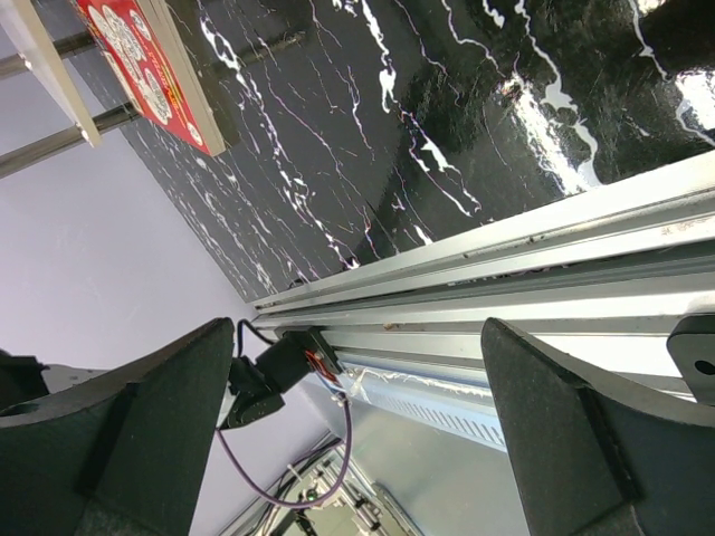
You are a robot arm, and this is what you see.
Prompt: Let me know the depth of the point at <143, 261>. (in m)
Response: 0.826m.

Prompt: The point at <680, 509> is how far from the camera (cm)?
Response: Its depth is about 6.1cm.

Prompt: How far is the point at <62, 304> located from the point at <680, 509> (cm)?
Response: Estimated: 91.0cm.

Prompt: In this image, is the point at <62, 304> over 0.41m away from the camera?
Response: Yes.

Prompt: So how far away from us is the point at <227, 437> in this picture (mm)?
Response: It's 848mm away.

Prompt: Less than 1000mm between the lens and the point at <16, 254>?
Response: Yes.

